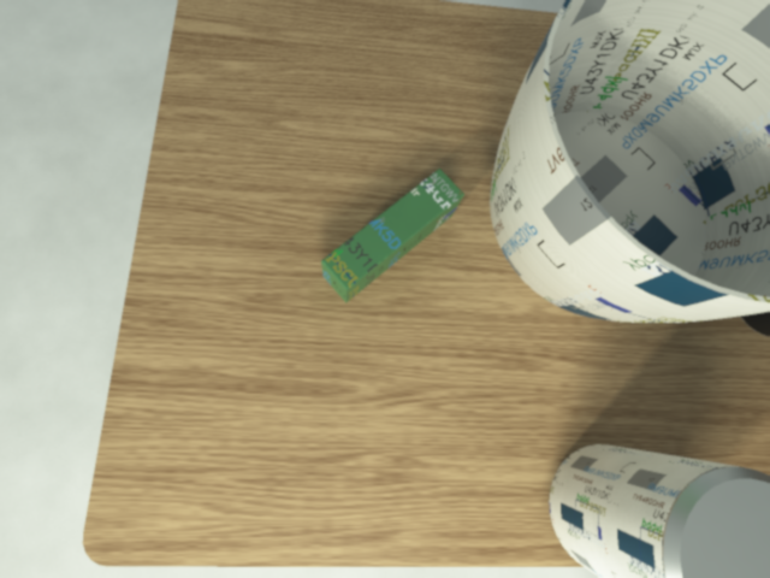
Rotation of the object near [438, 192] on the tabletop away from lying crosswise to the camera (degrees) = 41
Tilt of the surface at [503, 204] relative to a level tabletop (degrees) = 81
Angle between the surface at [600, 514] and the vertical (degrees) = 0
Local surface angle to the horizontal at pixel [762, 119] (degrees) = 84
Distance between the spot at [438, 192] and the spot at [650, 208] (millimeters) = 168
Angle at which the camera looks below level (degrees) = 75
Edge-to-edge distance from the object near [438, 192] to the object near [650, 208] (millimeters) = 20
